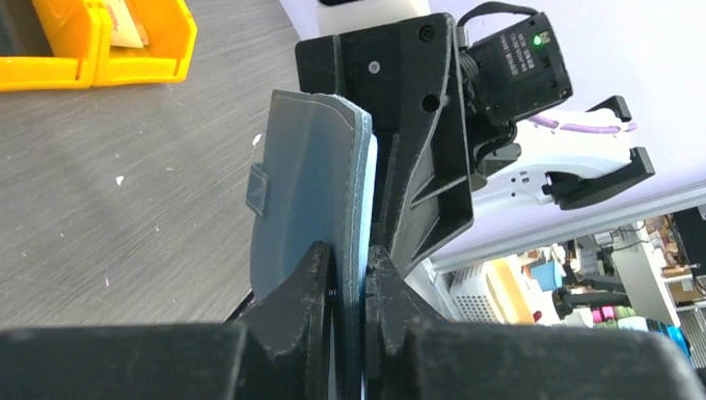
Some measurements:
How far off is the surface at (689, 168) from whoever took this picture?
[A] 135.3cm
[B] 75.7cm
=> [B] 75.7cm
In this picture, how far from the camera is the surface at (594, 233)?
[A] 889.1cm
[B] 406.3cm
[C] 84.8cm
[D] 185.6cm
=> [C] 84.8cm
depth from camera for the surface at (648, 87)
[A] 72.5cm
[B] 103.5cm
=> [A] 72.5cm
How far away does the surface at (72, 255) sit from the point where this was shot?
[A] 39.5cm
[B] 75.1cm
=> [A] 39.5cm
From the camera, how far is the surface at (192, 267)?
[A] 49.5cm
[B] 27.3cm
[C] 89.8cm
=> [A] 49.5cm
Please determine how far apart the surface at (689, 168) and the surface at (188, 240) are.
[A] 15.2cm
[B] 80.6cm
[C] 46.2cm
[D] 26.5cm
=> [B] 80.6cm
